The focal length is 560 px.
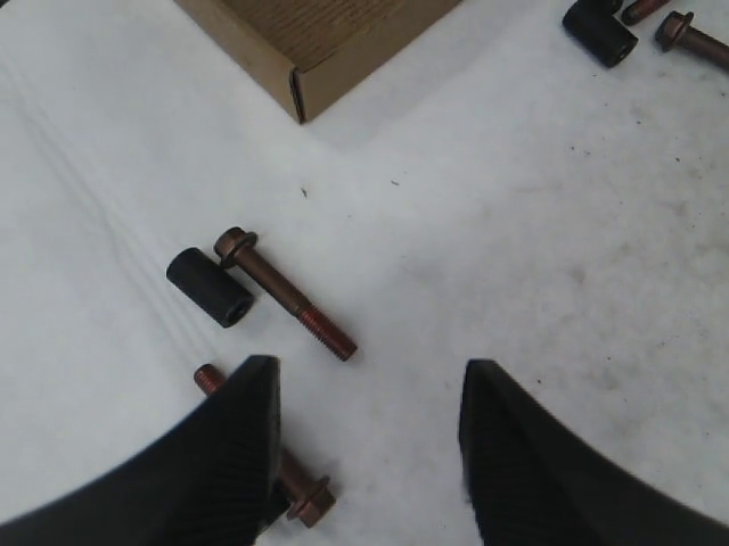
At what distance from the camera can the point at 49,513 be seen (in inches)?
2.46

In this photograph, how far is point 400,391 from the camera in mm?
231

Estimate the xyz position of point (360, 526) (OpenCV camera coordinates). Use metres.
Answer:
(-0.002, 0.105, 0.215)

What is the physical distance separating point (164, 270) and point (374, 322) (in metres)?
0.094

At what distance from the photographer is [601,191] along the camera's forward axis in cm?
26.1

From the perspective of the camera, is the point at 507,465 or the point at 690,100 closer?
the point at 507,465

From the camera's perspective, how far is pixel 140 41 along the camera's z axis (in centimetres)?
28.4

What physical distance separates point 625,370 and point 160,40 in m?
0.266

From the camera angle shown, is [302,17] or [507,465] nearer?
[507,465]

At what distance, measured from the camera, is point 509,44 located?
0.939ft

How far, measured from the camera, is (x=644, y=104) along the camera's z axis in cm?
27.6

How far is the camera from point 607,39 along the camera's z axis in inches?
10.71

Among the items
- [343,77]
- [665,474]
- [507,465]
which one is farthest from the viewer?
[343,77]

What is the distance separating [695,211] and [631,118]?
2.07 inches

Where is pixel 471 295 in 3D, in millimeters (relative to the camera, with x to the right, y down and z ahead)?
(46, 20, 244)

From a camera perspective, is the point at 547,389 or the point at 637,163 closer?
the point at 547,389

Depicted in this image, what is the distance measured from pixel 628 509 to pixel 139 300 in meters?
0.217

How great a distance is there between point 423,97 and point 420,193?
0.170ft

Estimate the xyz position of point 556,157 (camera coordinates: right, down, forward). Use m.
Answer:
(0.090, -0.043, 0.266)

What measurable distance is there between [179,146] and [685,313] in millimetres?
238

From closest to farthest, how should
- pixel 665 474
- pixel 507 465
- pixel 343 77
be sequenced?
pixel 507 465 → pixel 665 474 → pixel 343 77

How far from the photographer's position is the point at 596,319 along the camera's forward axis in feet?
0.793

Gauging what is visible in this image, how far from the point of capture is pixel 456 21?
0.291 meters
